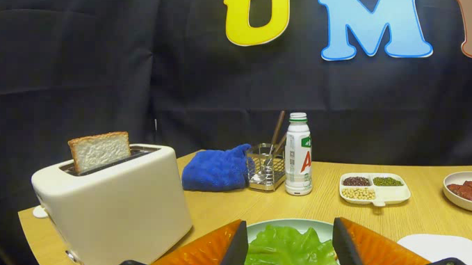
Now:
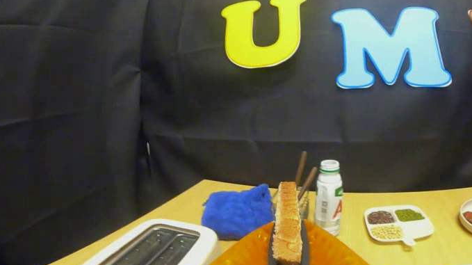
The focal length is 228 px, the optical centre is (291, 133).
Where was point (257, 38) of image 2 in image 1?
[252, 20]
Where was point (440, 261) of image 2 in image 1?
[412, 227]
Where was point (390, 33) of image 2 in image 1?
[371, 10]
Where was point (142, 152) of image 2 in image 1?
[150, 128]
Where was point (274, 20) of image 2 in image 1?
[267, 5]
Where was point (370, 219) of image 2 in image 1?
[345, 182]
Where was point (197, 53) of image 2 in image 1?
[202, 36]
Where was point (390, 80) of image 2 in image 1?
[371, 51]
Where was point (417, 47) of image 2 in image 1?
[397, 22]
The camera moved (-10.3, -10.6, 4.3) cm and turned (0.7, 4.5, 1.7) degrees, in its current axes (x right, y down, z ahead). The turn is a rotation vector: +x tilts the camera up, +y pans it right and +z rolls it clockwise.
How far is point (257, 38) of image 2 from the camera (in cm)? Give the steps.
Match in image 1: (252, 20)
Lens distortion: too large to triangulate
Estimated depth: about 72.0 cm
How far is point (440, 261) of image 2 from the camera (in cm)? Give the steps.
Match in image 1: (412, 227)
Lens distortion: too large to triangulate
Estimated depth: about 31.5 cm
